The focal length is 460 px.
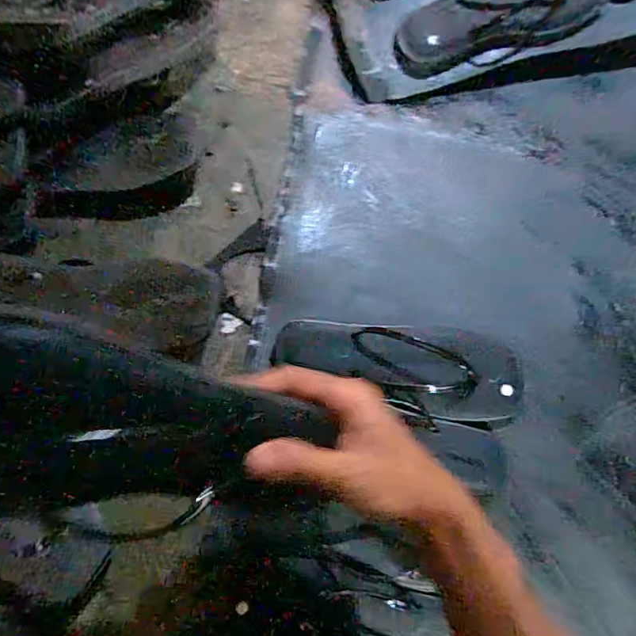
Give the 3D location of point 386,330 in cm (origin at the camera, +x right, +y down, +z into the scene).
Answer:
(7.6, 1.6, 52.0)

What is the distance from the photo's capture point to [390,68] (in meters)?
0.59

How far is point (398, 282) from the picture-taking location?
0.54 meters

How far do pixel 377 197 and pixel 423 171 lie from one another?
67mm

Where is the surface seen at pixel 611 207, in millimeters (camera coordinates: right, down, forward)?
(335, -123, 563)

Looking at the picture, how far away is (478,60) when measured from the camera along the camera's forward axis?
597 millimetres

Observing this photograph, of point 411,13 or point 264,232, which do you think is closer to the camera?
point 264,232

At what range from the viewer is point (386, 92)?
595 millimetres

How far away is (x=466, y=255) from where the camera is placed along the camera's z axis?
1.786 feet

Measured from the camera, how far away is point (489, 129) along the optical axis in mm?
598

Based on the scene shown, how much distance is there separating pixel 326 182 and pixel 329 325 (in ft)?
0.57

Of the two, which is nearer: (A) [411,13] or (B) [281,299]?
(B) [281,299]

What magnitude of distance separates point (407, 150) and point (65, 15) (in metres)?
0.41

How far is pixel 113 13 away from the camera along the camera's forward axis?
554mm

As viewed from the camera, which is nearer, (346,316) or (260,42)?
(346,316)

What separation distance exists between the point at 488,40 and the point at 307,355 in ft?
1.44

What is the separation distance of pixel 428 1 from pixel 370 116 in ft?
0.50

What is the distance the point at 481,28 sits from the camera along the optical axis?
23.54 inches

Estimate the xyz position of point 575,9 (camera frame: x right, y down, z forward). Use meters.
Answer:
(0.306, -0.365, 0.606)

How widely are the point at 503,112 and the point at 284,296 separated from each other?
1.155 ft

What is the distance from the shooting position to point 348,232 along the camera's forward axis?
547 mm
